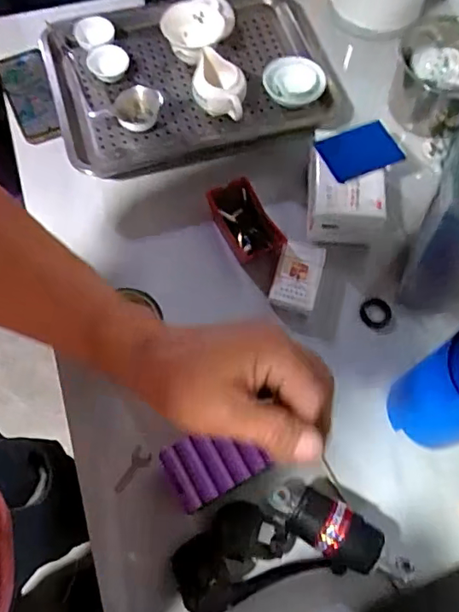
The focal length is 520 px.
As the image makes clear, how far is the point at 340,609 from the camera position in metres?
0.520

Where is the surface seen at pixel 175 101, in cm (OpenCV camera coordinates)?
(-7.8, -29.6, 75.3)

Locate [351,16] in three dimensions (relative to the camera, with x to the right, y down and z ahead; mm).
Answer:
(199, -474, 855)

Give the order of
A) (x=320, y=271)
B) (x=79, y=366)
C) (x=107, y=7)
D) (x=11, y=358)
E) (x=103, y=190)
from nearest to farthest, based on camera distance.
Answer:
(x=79, y=366)
(x=320, y=271)
(x=103, y=190)
(x=107, y=7)
(x=11, y=358)

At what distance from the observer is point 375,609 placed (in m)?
0.518

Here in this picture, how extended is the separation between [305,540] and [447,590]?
0.148 m

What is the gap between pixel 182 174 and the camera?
0.729 m

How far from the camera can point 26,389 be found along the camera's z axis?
1.332m

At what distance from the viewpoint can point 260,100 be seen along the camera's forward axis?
74.0cm

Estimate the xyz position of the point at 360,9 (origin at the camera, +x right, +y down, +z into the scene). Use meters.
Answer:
(0.210, -0.474, 0.836)

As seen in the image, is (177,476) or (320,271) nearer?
(177,476)

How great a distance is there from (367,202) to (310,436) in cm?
40.0

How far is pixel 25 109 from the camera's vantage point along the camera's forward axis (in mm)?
751

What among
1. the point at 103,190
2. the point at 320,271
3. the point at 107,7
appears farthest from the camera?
the point at 107,7

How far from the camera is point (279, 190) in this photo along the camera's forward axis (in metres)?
0.721

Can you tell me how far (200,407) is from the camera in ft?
1.003

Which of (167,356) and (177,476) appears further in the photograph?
(177,476)

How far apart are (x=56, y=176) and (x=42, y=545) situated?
0.522m

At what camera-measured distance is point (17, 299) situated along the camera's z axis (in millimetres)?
328

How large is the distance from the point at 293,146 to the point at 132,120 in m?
0.228

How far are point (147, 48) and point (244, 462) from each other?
0.618 meters

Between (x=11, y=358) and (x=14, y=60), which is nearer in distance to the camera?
(x=14, y=60)

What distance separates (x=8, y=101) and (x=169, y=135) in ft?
0.795
